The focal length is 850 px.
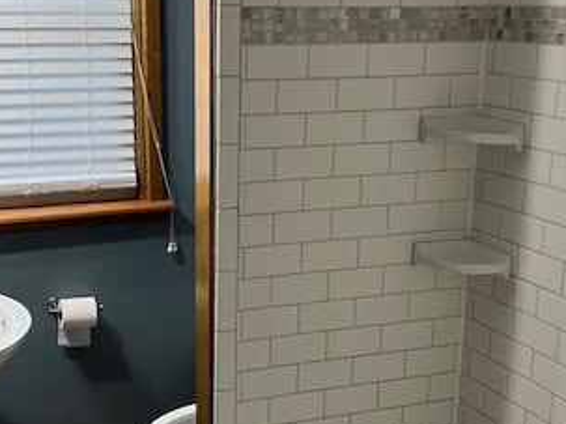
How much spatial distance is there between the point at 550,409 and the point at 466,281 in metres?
0.38

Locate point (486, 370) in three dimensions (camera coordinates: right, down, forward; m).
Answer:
(0.51, 0.40, 2.18)

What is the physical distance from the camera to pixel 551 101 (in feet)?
6.20

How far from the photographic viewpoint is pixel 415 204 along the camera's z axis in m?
2.11

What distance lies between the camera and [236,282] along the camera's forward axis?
77.6 inches

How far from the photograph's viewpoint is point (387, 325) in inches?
85.1

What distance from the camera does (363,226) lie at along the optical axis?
2.06 metres

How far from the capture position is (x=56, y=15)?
105 inches

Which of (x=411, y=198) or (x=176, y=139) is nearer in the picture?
(x=411, y=198)

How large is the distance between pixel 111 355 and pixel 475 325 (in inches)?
52.4

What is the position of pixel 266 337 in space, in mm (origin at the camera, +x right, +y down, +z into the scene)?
(-41, 298, 2031)

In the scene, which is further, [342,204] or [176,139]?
[176,139]

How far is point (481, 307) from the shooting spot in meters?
2.18

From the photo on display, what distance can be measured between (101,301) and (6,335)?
68 centimetres

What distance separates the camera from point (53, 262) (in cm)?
278

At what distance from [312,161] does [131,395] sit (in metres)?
1.43

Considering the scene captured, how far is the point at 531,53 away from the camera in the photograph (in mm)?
1938

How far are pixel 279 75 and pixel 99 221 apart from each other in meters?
1.15

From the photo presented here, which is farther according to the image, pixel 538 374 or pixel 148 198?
pixel 148 198

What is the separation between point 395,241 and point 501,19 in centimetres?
58

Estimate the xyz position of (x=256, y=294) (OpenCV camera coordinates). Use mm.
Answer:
(-63, 193, 1997)
